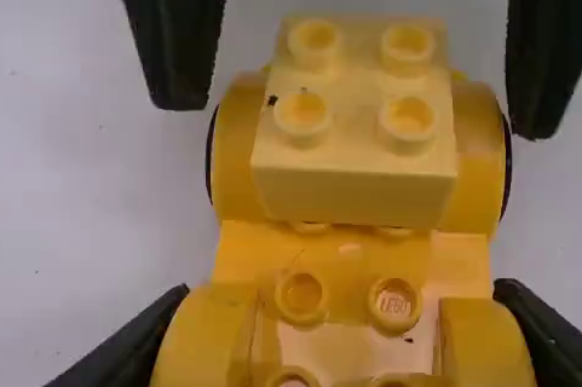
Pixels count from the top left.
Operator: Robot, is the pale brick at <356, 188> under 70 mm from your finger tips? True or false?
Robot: True.
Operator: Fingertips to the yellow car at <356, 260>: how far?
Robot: 16 mm.
